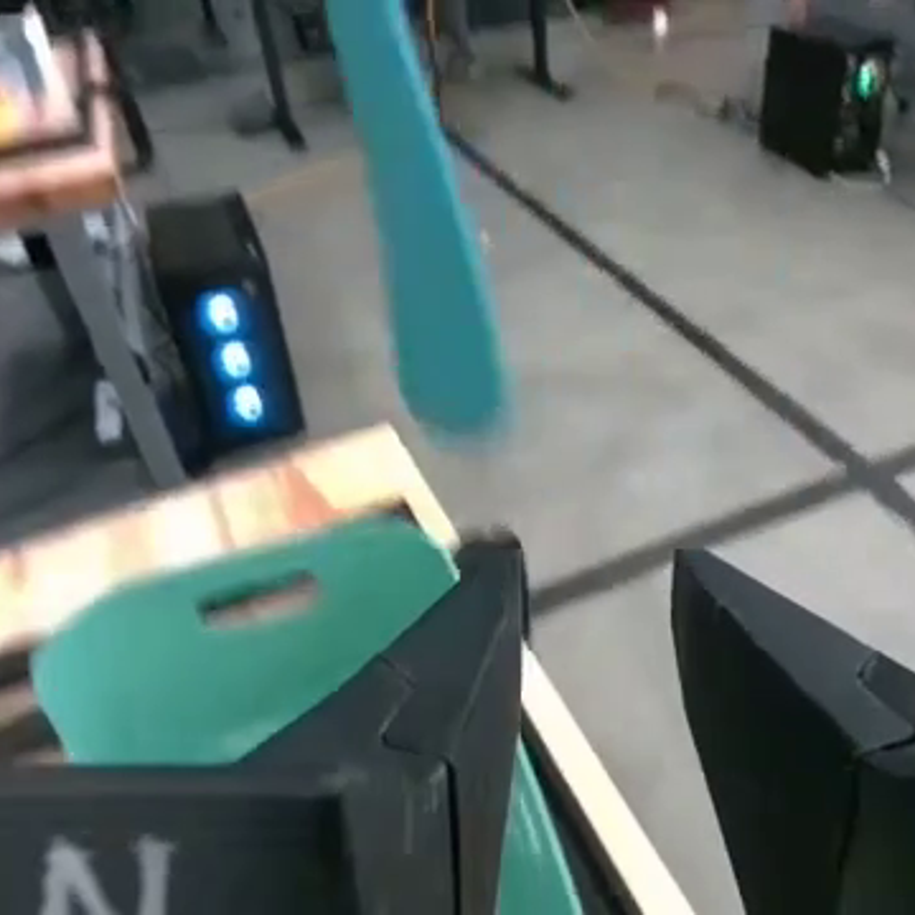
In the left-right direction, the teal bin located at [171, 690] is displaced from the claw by 19.4 centimetres to the left.
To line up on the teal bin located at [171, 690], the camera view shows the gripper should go down.
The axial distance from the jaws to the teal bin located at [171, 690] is 24.8 centimetres.
